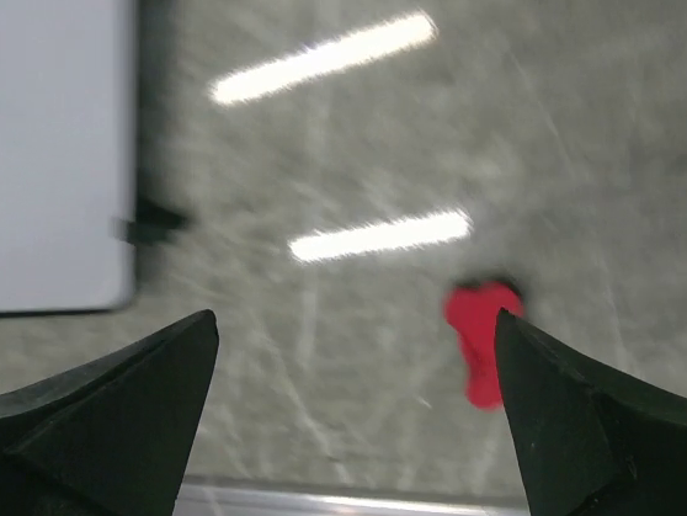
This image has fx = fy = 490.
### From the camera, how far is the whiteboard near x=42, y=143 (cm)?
about 26.6 centimetres

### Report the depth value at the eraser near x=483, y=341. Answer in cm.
about 24.9 centimetres

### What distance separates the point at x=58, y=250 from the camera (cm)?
about 29.9 centimetres

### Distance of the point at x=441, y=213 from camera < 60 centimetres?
yes

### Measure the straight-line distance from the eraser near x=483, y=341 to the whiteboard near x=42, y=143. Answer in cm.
about 25.6 centimetres

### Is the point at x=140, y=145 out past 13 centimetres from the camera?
yes

